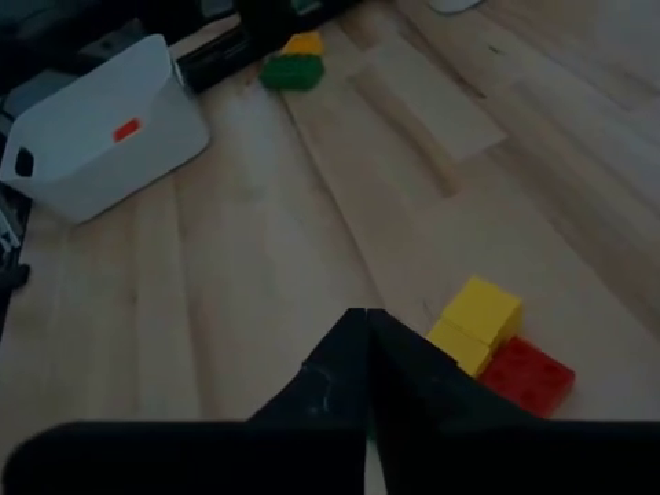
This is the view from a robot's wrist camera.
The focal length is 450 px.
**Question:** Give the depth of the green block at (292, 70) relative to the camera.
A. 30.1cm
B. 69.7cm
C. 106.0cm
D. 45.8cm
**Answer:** D

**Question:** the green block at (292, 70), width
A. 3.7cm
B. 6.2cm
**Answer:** A

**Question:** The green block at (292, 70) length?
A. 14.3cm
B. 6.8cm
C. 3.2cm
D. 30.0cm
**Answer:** B

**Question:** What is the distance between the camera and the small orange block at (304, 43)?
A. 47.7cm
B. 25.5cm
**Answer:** A

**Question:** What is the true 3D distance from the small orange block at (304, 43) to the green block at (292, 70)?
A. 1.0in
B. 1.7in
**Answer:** B

